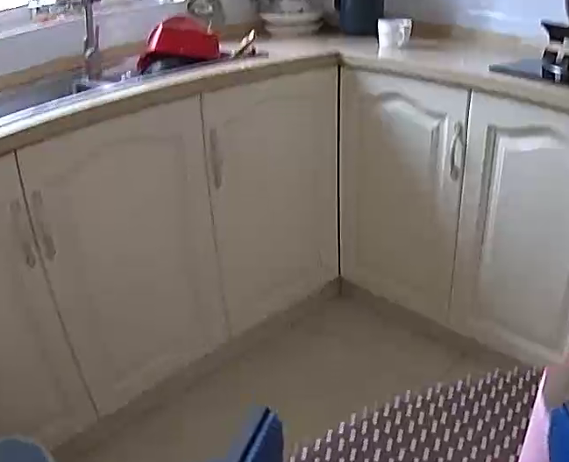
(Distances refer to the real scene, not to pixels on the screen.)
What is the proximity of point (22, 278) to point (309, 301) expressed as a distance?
1014 millimetres

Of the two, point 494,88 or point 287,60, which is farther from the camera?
point 287,60

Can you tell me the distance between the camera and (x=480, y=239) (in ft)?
4.425

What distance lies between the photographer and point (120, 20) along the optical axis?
67.03 inches

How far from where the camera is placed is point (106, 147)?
1174 mm

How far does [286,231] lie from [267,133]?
12.64 inches

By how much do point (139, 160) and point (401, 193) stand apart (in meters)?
0.746

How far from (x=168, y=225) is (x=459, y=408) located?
106.1cm

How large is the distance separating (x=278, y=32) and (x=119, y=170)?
1.017 meters

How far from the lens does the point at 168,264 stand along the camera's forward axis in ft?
4.603

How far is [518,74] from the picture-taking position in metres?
1.188

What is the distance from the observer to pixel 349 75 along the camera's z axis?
1540 millimetres

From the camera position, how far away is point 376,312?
1.830 meters

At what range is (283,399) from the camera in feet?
4.928

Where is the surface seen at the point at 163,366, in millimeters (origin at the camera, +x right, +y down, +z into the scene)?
(-356, 374, 1481)

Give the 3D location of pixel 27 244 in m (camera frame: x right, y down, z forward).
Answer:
(-0.580, 0.017, 1.107)

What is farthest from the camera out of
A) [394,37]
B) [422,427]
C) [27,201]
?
[394,37]

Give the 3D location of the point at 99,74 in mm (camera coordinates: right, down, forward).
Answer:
(-582, -473, 1536)

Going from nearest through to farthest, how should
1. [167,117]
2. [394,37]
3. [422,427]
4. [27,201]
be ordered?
[422,427]
[27,201]
[167,117]
[394,37]

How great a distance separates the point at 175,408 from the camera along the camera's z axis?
1493 mm

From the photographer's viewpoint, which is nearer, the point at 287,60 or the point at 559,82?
the point at 559,82

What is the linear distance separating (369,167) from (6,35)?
120.0cm

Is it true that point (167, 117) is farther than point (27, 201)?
Yes
